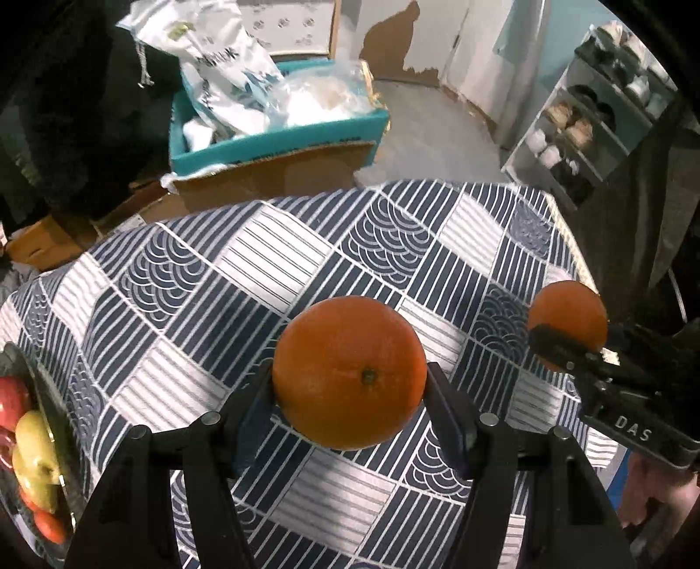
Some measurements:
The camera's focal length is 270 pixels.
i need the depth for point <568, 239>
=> 0.278 m.
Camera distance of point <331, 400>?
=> 0.085 m.
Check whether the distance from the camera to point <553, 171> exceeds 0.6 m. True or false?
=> True.
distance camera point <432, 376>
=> 0.100 m.
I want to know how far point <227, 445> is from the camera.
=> 0.063 m.
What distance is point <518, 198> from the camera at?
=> 0.292 m.
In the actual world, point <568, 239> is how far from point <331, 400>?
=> 0.388 m.
